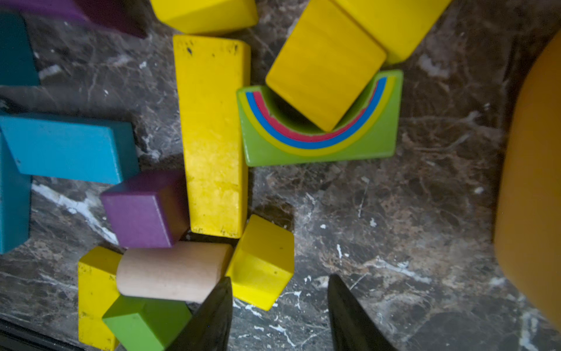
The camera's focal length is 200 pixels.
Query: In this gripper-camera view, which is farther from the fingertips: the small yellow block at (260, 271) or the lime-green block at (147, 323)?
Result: the lime-green block
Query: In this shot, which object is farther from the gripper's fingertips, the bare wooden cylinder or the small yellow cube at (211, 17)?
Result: the small yellow cube
